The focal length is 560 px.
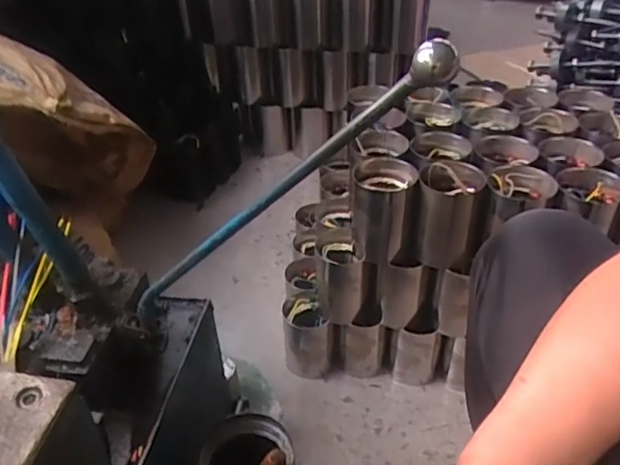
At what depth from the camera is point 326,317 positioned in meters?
0.948

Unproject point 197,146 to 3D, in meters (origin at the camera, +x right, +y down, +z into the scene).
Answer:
(-0.292, -0.223, 1.445)

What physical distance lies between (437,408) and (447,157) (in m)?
0.414

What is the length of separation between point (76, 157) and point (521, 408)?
2.958 ft

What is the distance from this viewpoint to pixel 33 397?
1.442ft

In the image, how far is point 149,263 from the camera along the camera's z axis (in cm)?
144.4

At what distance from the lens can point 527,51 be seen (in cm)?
222.9

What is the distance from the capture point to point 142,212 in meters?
1.410

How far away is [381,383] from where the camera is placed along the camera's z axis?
979mm

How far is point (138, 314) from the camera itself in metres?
0.618

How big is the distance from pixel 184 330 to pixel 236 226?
0.309 meters

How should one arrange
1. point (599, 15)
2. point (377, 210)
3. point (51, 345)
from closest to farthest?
point (51, 345)
point (377, 210)
point (599, 15)

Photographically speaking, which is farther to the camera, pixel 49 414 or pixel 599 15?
pixel 599 15

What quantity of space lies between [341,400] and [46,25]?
113.5 centimetres

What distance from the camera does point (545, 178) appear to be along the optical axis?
784 millimetres

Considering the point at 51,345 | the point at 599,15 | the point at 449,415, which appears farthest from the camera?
the point at 599,15

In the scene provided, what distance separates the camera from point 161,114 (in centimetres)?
142.7

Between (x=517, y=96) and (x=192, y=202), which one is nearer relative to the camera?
(x=517, y=96)

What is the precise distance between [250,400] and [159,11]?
3.293 feet

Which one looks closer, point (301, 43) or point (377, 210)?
point (377, 210)

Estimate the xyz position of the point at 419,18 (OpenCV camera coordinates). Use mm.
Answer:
(308, -600, 1561)

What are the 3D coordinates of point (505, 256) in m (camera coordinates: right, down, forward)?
(0.177, 0.022, 0.505)

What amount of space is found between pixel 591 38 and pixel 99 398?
1480mm
